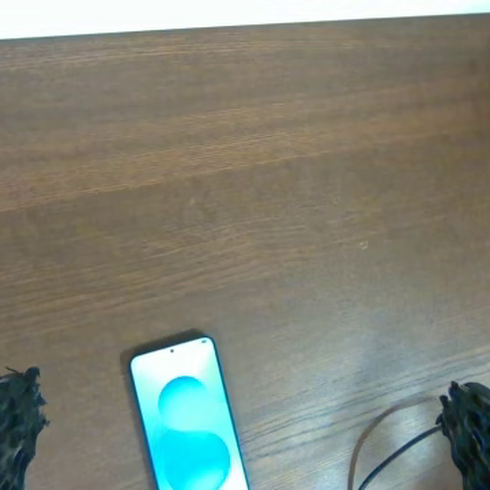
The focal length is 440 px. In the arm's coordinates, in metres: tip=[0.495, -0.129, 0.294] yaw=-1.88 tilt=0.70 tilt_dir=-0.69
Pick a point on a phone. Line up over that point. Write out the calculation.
Phone: at (191, 436)
Spot straight below the gripper: (142, 347)
Gap right in the picture ≈ 0.043 m
Gap up in the picture ≈ -0.072 m
Picture right, in the arm's axes = (cos(yaw), sin(yaw)) = (cos(-1.88), sin(-1.88)) = (-0.304, -0.953)
Picture up, in the arm's axes = (-sin(yaw), cos(yaw)) = (0.953, -0.304)
Move = gap right · picture right + gap up · picture up = 0.043 · (-0.304, -0.953) + (-0.072) · (0.953, -0.304) = (-0.082, -0.019) m
Goal = tip + move = (0.495, -0.129) + (-0.082, -0.019) = (0.413, -0.148) m
Length of the move = √((-0.082)² + (-0.019)²) = 0.084 m
Already lined up (within 0.02 m)? 0.084 ≥ 0.02, so no
